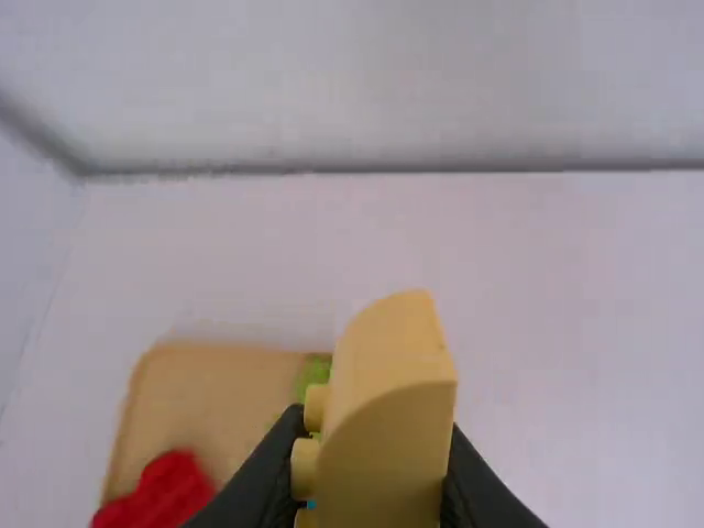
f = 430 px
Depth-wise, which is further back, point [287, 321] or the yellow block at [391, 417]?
point [287, 321]
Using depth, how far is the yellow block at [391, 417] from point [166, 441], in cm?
36.3 centimeters
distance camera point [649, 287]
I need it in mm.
343 millimeters
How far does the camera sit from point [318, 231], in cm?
40.6 centimeters
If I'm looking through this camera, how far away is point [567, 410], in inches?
12.7 inches
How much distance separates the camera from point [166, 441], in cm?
35.7 centimeters
